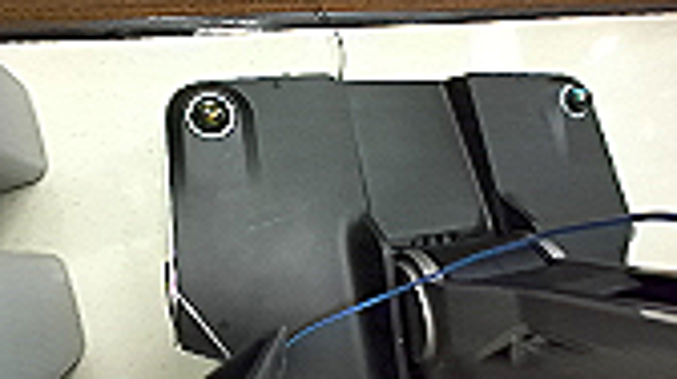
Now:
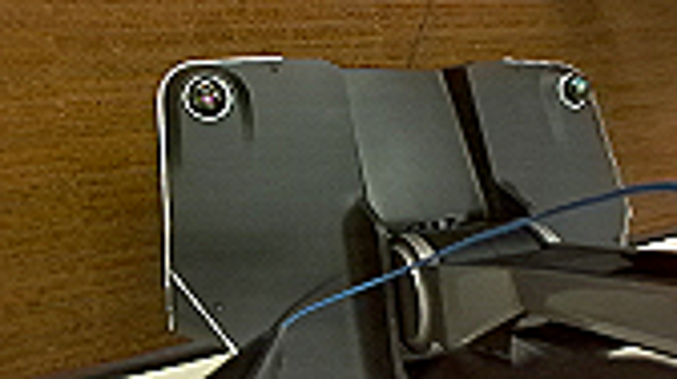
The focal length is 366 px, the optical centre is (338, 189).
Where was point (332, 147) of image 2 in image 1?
[335, 162]
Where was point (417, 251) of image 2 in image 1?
[421, 268]
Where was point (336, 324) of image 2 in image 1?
[341, 342]
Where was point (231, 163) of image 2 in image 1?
[235, 180]
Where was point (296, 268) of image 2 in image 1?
[300, 285]
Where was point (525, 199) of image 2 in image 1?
[529, 212]
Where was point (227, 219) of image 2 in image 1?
[232, 237]
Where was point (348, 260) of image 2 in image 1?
[353, 276]
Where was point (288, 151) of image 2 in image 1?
[291, 167]
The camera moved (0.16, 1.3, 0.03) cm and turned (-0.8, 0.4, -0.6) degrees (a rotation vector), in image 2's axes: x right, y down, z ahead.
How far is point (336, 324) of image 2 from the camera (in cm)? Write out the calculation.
Same point in image 1: (341, 342)
Lens distortion: small
Corrected for the turn = (341, 342) rotated by (0.8, -0.4, 0.6) degrees = (337, 336)
Disparity in y = 336 - 324 = 12 px
Pixels from centre = 336 - 189 = 147 px
Depth = (focal length * move down - pixels from centre * move ahead) / disparity = (366 * 1.3 - 147 * 0.03) / 12 = (475.8 - 4.41) / 12 = 471.39 / 12 = 39.3 cm
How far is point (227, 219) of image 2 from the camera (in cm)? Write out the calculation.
Same point in image 1: (232, 237)
Lens distortion: small
Corrected for the turn = (232, 237) rotated by (0.8, -0.4, 0.6) degrees = (229, 231)
Disparity in y = 231 - 219 = 12 px
Pixels from centre = 231 - 189 = 42 px
Depth = (focal length * move down - pixels from centre * move ahead) / disparity = (366 * 1.3 - 42 * 0.03) / 12 = (475.8 - 1.26) / 12 = 474.54 / 12 = 39.5 cm
